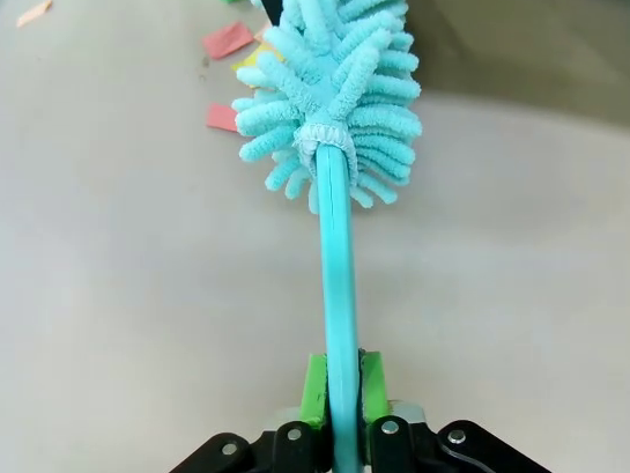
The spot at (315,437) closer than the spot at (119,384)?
Yes.
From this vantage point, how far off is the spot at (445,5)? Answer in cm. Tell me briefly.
I'd estimate 25.8 cm.
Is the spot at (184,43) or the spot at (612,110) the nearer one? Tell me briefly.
I'd say the spot at (612,110).
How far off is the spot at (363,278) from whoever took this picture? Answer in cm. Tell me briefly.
Depth: 23.8 cm.
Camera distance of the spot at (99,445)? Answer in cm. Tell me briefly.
I'd estimate 24.5 cm.
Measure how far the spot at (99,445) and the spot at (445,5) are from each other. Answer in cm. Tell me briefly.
Straight line: 39.8 cm.
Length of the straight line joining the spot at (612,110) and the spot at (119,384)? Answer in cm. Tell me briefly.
My estimate is 38.7 cm.
